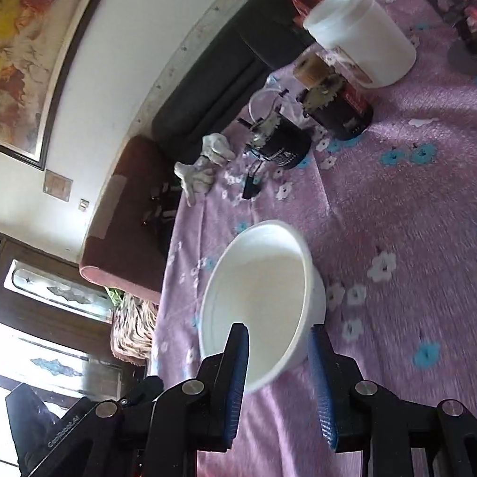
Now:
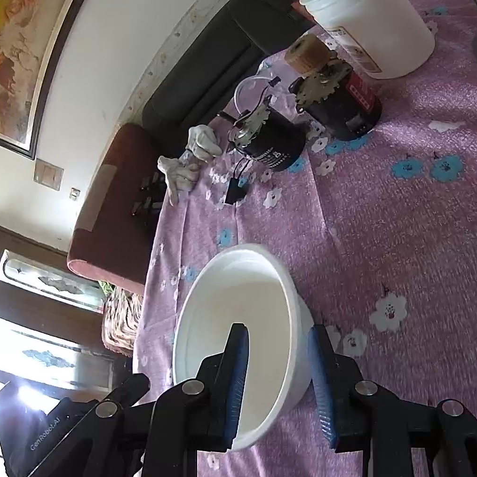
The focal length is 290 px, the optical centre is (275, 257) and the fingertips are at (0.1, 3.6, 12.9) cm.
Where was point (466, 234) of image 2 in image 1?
[440, 202]
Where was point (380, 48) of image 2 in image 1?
[370, 63]
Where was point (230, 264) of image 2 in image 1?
[252, 240]
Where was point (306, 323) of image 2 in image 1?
[317, 283]
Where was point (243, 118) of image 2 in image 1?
[258, 124]
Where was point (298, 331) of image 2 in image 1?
[311, 290]
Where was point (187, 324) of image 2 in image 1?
[210, 304]
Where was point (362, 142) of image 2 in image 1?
[357, 140]
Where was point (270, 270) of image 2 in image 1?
[288, 240]
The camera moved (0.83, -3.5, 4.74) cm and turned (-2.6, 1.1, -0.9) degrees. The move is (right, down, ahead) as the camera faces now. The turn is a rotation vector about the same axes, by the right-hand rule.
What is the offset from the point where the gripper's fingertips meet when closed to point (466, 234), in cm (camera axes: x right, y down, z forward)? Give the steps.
In image 1: (440, 202)
Lens distortion: too large to triangulate
Depth by eye ≈ 14.1 cm
Right of the camera ≈ 11.1 cm
Down from the camera ≈ -1.3 cm
Offset = (right, down, depth) - fingertips = (11.1, -1.3, 14.1) - (0.1, 3.6, 12.9) = (11.0, -4.9, 1.2) cm
Between the fingers? no
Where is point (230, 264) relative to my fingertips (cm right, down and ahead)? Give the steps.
In image 1: (252, 240)
Lens distortion: small
With the camera's turn undone = (252, 240) rotated by (2.6, -1.1, 0.9) degrees = (247, 226)
Parallax in y = 226 - 264 = -38 px
Pixels from centre = 226 - 257 = -31 px
Depth = (focal length * move down - pixels from centre * move ahead) / parallax = (290 * (-3.5) - (-31) * 4.74) / (-38) = (-1015 - (-146.94)) / (-38) = -868.06 / (-38) = 22.8 cm
Right of the camera = (x - centre x) * depth / focal length = (230 - 275) * 22.8 / 290 = -3.5 cm
Down from the camera = (y - centre y) * depth / focal length = (264 - 257) * 22.8 / 290 = 0.6 cm
Offset = (right, down, depth) - fingertips = (-3.5, 0.6, 22.8) - (0.1, 3.6, 12.9) = (-3.6, -3.0, 9.9) cm
Between the fingers? no
